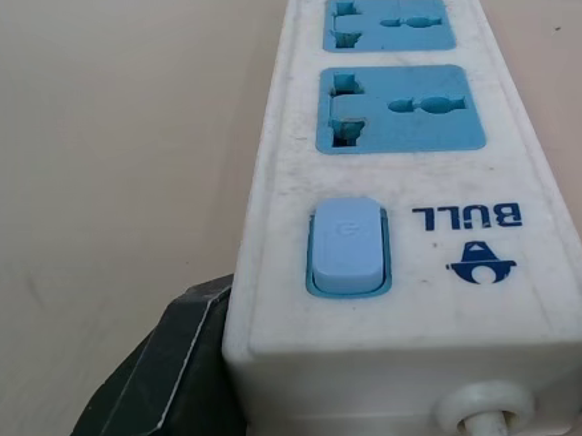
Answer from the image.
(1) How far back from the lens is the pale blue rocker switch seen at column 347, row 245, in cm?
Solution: 7.8 centimeters, roughly.
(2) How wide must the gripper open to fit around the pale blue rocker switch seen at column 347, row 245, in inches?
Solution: Best guess: 0.4 inches.
